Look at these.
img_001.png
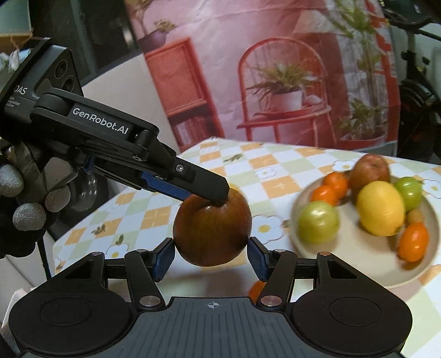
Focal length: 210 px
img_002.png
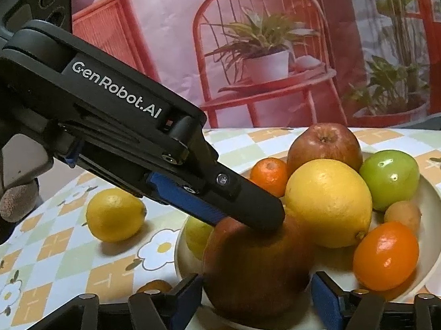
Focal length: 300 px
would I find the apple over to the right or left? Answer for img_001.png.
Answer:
right
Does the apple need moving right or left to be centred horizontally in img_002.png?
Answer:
left
